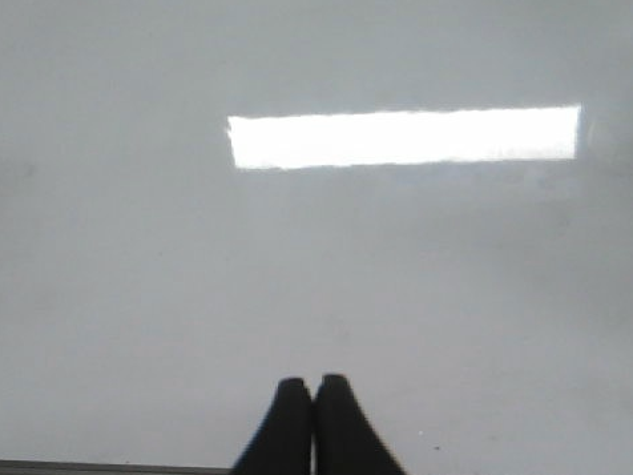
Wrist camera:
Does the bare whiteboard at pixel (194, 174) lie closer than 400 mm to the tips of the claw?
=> Yes
